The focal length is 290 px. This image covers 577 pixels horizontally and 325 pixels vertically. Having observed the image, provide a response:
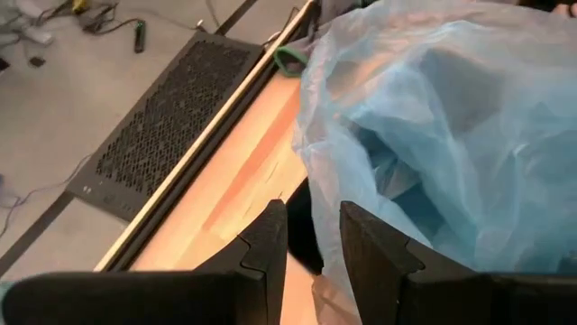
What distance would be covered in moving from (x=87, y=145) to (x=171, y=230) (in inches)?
53.50

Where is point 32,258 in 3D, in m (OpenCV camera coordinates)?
(-1.065, 0.385, 1.193)

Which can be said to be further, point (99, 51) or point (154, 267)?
point (99, 51)

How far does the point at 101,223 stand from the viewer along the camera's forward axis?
1252 mm

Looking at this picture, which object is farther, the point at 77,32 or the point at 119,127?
the point at 77,32

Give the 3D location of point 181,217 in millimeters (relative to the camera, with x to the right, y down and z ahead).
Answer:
(-155, 74, 414)

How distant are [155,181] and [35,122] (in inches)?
55.18

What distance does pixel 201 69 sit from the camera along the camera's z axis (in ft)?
2.749

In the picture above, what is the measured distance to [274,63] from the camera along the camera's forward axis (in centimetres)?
54.1

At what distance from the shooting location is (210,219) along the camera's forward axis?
1.344 feet

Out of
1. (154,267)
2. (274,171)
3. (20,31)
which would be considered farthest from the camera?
(20,31)

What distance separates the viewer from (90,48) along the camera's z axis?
1.827m

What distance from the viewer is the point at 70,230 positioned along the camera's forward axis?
1.240 meters

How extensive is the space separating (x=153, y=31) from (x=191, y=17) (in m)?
0.260

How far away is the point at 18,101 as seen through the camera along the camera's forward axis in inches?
63.99

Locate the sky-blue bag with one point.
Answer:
(433, 117)

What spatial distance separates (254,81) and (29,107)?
5.775ft

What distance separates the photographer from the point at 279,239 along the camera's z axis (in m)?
0.078
